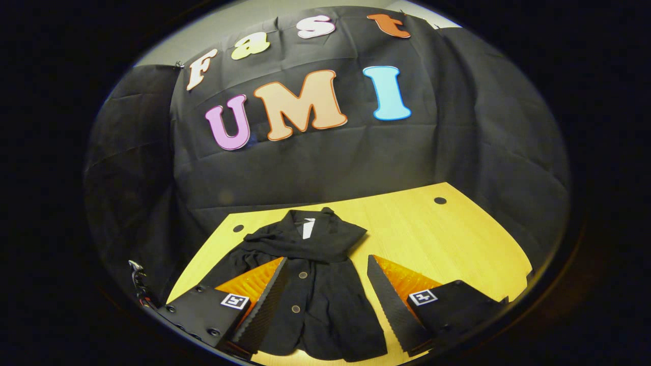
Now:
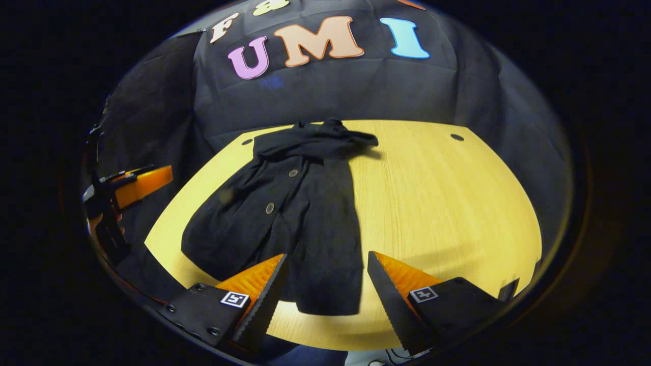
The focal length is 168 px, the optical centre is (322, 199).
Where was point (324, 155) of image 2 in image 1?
[329, 259]
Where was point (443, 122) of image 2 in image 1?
[425, 184]
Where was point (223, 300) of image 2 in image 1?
on the gripper
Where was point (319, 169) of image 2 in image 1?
[326, 269]
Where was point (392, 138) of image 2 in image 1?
[381, 218]
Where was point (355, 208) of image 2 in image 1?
[371, 305]
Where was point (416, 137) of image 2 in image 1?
[405, 213]
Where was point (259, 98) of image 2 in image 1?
[242, 174]
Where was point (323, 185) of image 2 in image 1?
[337, 288]
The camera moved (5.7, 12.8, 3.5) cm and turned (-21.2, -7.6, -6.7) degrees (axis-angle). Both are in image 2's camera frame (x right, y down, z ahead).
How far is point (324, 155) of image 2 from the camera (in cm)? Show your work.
Match in image 1: (329, 259)
Lens distortion: too large to triangulate
Depth by eye ≈ 36.3 cm
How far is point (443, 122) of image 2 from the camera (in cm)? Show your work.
Match in image 1: (425, 184)
Lens distortion: too large to triangulate
Depth by eye ≈ 51.2 cm
